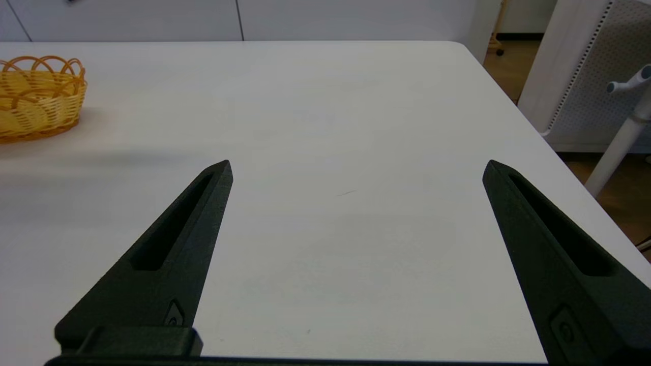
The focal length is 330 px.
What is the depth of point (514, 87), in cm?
202.2
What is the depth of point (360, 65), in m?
0.542
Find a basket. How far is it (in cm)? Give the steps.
Position in the image: (35, 96)
Opposite edges: (43, 56), (43, 137)
Apparent size = 137 - 56 = 81 px
True size ~ 9.7 cm
Depth = focal length * true size / apparent size = 330 * 9.7 / 81 = 39.5 cm
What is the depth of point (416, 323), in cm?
24.6
